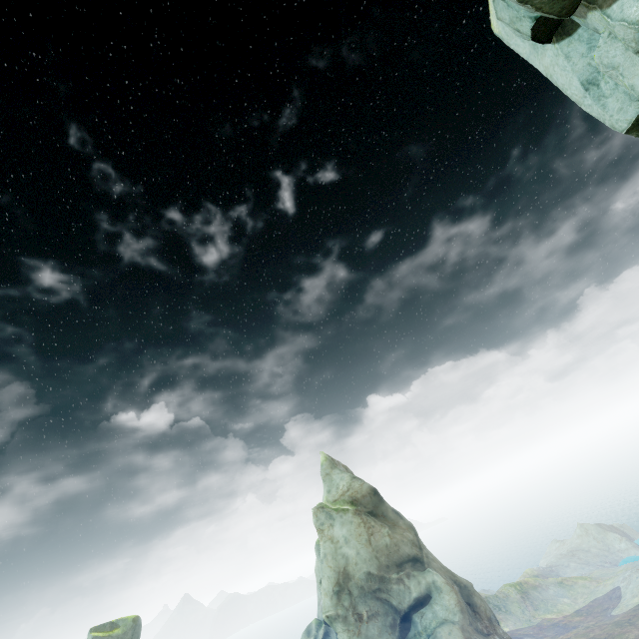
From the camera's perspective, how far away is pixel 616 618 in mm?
40562

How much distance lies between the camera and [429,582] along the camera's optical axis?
33.5 meters

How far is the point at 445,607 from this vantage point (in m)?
31.5

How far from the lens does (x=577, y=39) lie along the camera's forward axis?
625 cm

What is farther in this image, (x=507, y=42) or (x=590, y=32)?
(x=507, y=42)

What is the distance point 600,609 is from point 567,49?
7056 cm

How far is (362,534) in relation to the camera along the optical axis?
37.2 metres

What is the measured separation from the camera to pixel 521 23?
6445 millimetres

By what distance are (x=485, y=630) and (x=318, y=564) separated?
20.5 meters

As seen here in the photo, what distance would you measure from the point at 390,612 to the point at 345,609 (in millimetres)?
4626

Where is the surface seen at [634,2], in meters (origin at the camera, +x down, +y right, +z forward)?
(-4.60, 4.58, 4.64)

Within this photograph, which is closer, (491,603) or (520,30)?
(520,30)

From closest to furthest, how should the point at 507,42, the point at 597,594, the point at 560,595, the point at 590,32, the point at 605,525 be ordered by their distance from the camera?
the point at 590,32, the point at 507,42, the point at 597,594, the point at 560,595, the point at 605,525

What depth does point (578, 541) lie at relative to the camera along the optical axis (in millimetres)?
73062

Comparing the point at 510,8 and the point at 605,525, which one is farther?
the point at 605,525

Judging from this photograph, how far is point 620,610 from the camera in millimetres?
42469

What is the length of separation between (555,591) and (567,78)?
7777 centimetres

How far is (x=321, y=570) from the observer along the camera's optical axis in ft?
118

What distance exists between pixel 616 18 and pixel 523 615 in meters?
75.4

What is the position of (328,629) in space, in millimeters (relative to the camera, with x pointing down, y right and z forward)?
(43603, 1334, 44938)

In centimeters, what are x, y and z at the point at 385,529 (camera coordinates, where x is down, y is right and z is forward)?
(2473, 781, 3759)

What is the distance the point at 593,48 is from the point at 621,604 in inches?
2694

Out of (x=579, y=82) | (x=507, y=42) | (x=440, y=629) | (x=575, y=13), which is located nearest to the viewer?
(x=575, y=13)
